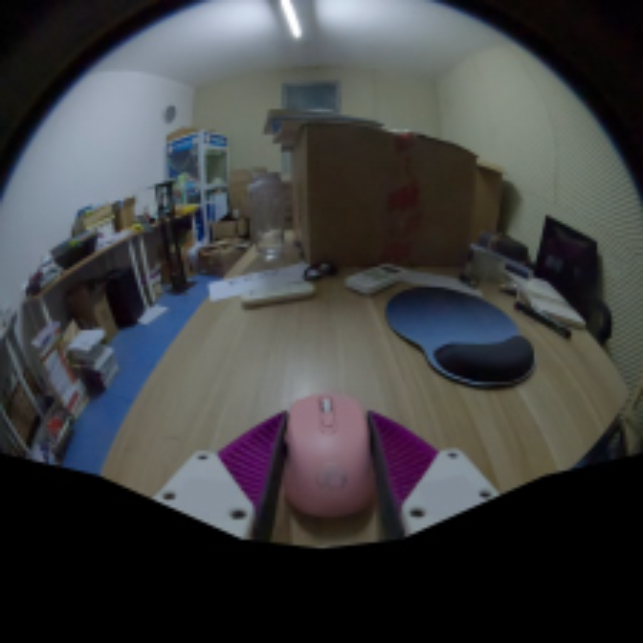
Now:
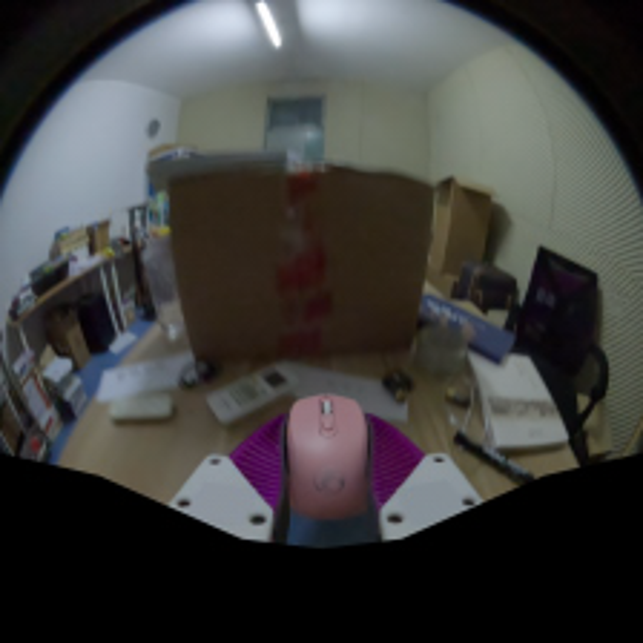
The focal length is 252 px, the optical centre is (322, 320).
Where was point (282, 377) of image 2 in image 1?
[395, 270]
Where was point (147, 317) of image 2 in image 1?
[176, 290]
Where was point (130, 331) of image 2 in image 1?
[159, 304]
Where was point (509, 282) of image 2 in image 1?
[521, 250]
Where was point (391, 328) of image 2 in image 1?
[455, 247]
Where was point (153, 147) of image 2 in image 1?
[171, 131]
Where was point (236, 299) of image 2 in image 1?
[357, 213]
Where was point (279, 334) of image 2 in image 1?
[384, 243]
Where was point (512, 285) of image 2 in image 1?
[524, 252]
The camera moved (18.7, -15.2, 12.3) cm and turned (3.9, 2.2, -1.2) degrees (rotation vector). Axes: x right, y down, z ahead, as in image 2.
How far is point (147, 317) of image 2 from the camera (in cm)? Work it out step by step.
In image 1: (176, 290)
Lens distortion: too large to triangulate
Depth ≈ 210.3 cm
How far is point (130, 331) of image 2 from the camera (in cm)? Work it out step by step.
In image 1: (159, 304)
Lens distortion: too large to triangulate
Depth ≈ 186.0 cm
